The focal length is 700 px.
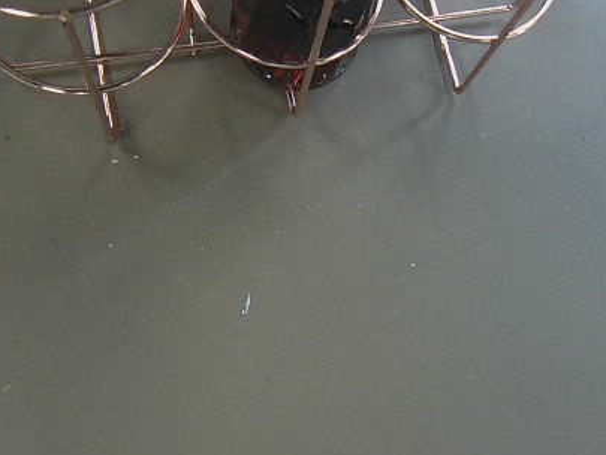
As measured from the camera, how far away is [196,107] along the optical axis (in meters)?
0.354

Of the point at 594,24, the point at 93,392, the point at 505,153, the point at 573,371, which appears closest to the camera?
the point at 93,392

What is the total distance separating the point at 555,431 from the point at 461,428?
4.9 cm

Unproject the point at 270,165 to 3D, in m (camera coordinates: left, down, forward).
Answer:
(0.016, -0.031, 0.351)

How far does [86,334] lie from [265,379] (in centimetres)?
8.4

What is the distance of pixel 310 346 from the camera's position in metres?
0.331

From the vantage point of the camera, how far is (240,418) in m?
0.319

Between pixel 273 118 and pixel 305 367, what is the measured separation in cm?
12.6

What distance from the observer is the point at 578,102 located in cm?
38.0

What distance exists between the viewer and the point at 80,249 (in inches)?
12.98

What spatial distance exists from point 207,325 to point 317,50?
0.135 m

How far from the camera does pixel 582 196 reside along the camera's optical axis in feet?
1.202

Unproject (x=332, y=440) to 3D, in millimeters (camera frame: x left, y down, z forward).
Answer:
(-14, 99, 321)

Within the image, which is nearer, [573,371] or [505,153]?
[573,371]

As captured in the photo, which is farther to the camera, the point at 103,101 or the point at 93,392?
the point at 103,101

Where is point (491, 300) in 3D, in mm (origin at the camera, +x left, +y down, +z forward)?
(-95, 37, 346)

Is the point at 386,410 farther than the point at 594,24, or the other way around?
the point at 594,24

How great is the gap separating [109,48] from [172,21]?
34 millimetres

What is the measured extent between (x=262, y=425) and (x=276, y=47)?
171 mm

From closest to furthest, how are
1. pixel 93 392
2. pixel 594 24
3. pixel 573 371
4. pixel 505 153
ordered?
pixel 93 392 → pixel 573 371 → pixel 505 153 → pixel 594 24

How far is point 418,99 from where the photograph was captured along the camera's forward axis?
369mm

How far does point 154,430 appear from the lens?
31.4cm

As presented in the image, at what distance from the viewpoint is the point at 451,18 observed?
14.97 inches
